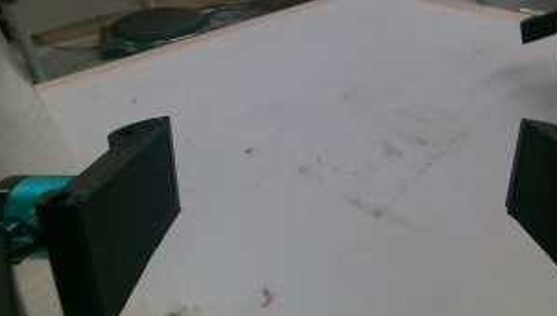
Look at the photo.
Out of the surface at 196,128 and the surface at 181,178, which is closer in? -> surface at 181,178
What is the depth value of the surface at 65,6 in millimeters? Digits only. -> 1672
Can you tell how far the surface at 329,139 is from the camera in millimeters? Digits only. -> 341
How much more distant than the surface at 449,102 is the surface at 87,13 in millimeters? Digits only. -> 1368
